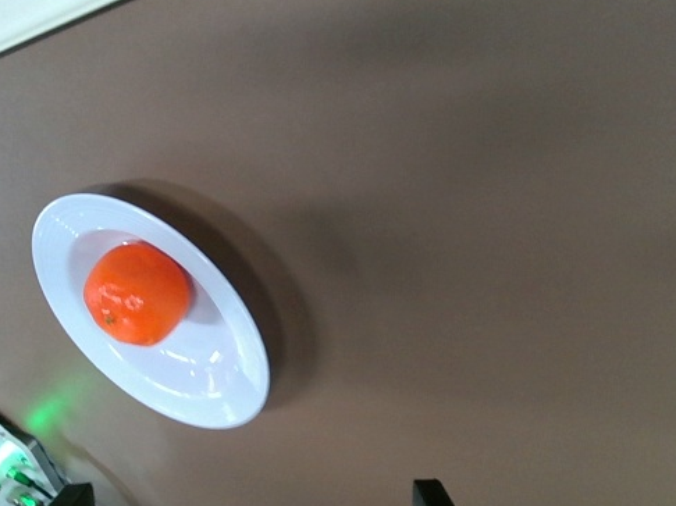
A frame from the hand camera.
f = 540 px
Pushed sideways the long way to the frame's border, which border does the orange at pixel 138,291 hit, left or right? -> right
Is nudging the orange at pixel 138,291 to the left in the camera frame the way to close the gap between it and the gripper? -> no
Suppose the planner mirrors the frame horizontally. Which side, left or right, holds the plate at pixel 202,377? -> right
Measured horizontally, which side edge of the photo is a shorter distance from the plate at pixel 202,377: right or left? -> left
